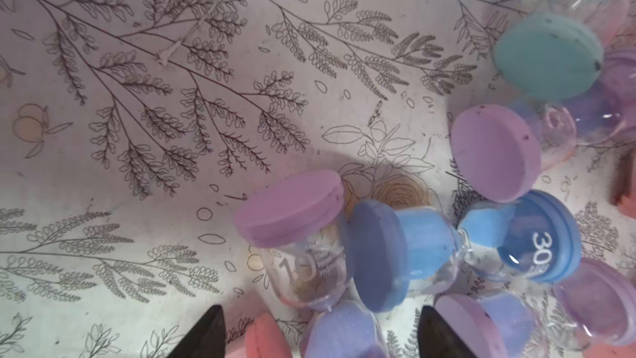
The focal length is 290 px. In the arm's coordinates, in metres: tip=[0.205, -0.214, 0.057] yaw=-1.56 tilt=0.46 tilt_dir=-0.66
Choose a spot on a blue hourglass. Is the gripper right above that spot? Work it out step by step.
Blue hourglass: pixel (423, 236)
Spot straight below the gripper: (295, 252)
Offset right in the picture ~ 0.046 m
Offset up in the picture ~ 0.015 m
Picture right, in the arm's axes = (cos(yaw), sin(yaw)) = (cos(-1.56), sin(-1.56)) = (0.011, -1.000)
Picture up, in the arm's axes = (-sin(yaw), cos(yaw)) = (1.000, 0.011)
Move = offset right * picture right + offset up * picture up = 0.046 * (0.011, -1.000) + 0.015 * (1.000, 0.011) = (0.016, -0.046) m
Target = tip + move = (0.205, -0.214) + (0.016, -0.046) = (0.221, -0.260) m
Length of the move = sqrt(0.016**2 + (-0.046)**2) = 0.049 m
Lined up (within 0.02 m)? 0.049 >= 0.02, so no
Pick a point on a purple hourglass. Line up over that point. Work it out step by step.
Purple hourglass: pixel (346, 354)
Spot straight below the gripper: (295, 252)
Offset right in the picture ~ 0.015 m
Offset up in the picture ~ -0.029 m
Picture right, in the arm's axes = (cos(yaw), sin(yaw)) = (cos(-1.56), sin(-1.56)) = (0.011, -1.000)
Picture up, in the arm's axes = (-sin(yaw), cos(yaw)) = (1.000, 0.011)
Move = offset right * picture right + offset up * picture up = 0.015 * (0.011, -1.000) + (-0.029) * (1.000, 0.011) = (-0.029, -0.015) m
Target = tip + move = (0.205, -0.214) + (-0.029, -0.015) = (0.176, -0.229) m
Length of the move = sqrt((-0.029)**2 + (-0.015)**2) = 0.033 m
Already lined up (within 0.02 m)? 0.033 >= 0.02, so no
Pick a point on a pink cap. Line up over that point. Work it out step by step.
Pink cap: pixel (267, 352)
Spot straight below the gripper: (295, 252)
Offset right in the picture ~ -0.016 m
Offset up in the picture ~ -0.028 m
Picture right, in the arm's axes = (cos(yaw), sin(yaw)) = (cos(-1.56), sin(-1.56)) = (0.011, -1.000)
Picture up, in the arm's axes = (-sin(yaw), cos(yaw)) = (1.000, 0.011)
Move = offset right * picture right + offset up * picture up = -0.016 * (0.011, -1.000) + (-0.028) * (1.000, 0.011) = (-0.028, 0.016) m
Target = tip + move = (0.205, -0.214) + (-0.028, 0.016) = (0.177, -0.198) m
Length of the move = sqrt((-0.028)**2 + 0.016**2) = 0.032 m
Already lined up (within 0.02 m)? 0.032 >= 0.02, so no
